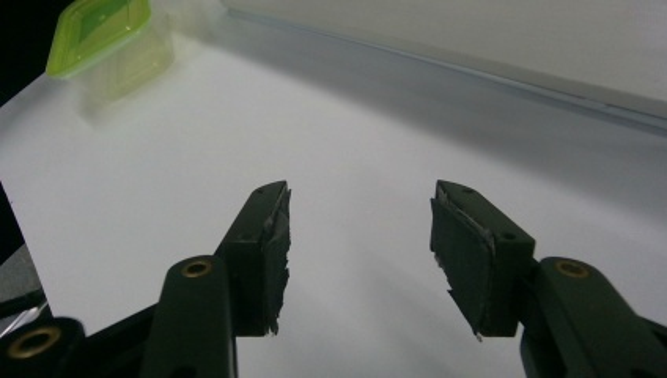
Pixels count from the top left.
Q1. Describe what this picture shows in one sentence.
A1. Two dark gripper fingers with worn pads are held open above a plain white surface, with a clear, green-lidded container near the upper left corner.

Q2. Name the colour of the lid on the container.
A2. Bright green

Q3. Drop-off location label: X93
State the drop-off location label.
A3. X93

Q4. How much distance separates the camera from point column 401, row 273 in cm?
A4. About 16.1cm.

